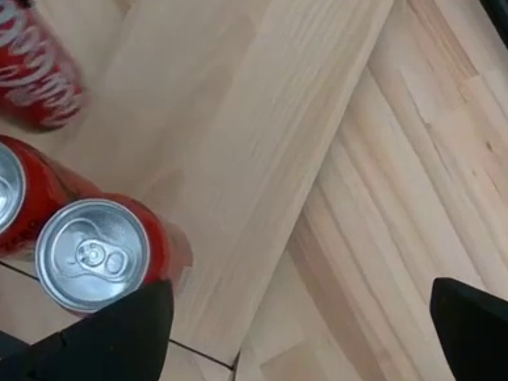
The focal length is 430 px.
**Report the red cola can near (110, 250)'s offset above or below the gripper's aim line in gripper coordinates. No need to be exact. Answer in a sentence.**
For the arm to point straight at the red cola can near (110, 250), its up/down shift in the gripper's frame is 0.03 m down.

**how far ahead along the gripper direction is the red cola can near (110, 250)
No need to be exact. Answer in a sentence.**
Along the tool axis, the red cola can near (110, 250) sits beyond the tool tip by 0.09 m.

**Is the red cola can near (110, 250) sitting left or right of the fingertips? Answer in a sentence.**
Relative to the gripper, the red cola can near (110, 250) is on the left.

